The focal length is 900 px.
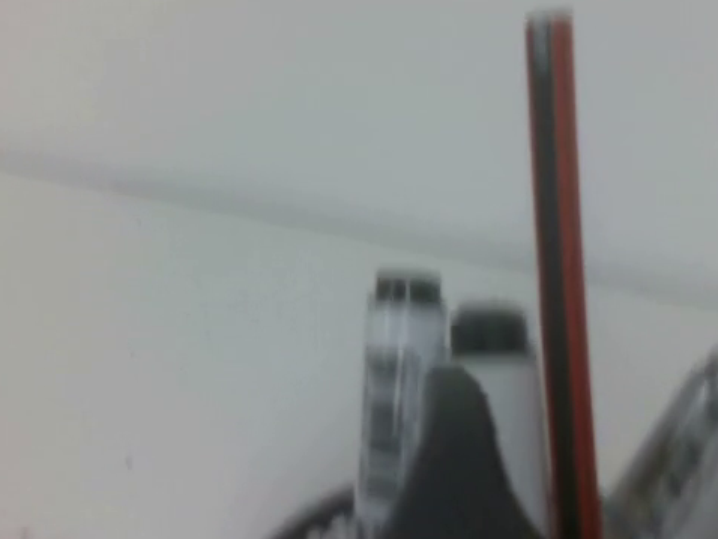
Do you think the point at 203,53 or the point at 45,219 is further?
the point at 45,219

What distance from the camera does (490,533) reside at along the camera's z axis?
76 millimetres

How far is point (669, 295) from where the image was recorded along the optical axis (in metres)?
0.523

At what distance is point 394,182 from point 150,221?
0.202 metres

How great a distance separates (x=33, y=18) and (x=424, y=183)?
0.902ft

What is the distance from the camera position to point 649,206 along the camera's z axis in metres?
0.505

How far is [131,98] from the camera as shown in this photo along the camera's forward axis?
58.2cm

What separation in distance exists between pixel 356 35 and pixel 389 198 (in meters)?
0.101

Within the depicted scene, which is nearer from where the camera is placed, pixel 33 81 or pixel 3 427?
pixel 3 427

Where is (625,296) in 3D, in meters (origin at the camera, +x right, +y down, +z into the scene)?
(0.152, 0.016, 0.533)

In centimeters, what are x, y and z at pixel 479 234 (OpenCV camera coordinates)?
(7.1, -2.0, 54.1)

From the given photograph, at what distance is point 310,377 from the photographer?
0.462 metres

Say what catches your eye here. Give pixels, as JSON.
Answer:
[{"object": "pen", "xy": [559, 301]}]

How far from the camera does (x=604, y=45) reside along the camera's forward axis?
0.472m

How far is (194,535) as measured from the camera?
35.6cm

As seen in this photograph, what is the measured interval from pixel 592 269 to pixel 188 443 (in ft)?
0.851

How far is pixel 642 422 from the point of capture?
16.51 inches
